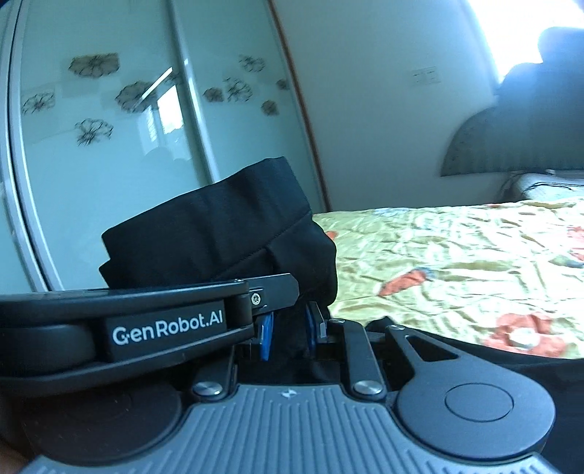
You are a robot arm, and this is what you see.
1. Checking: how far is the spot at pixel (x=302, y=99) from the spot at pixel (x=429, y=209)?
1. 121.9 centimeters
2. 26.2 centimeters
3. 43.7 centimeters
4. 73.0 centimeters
1
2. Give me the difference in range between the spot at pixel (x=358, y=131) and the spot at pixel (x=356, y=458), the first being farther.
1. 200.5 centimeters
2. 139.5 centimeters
2
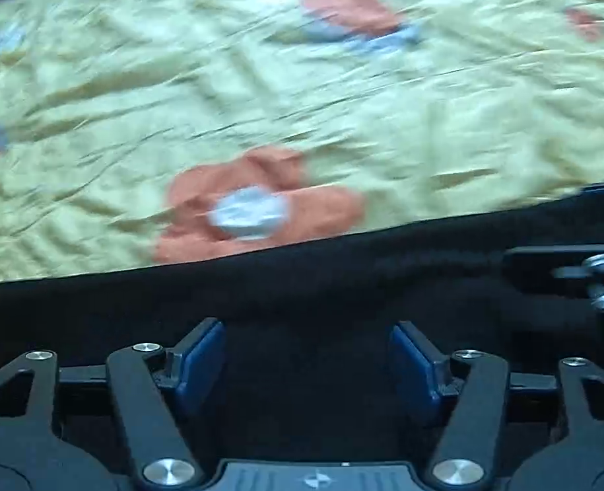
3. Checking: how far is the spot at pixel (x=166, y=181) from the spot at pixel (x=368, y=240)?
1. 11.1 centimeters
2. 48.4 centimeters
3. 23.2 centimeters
1
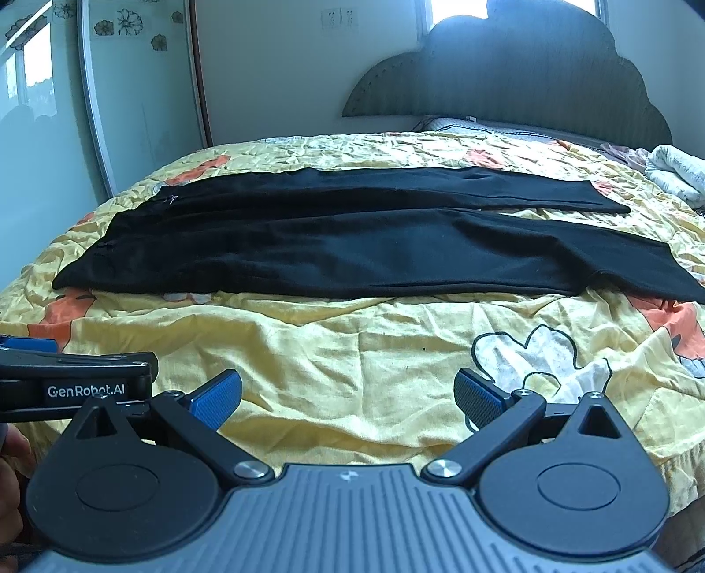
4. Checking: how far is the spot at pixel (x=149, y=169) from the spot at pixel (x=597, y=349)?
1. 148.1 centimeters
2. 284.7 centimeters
1
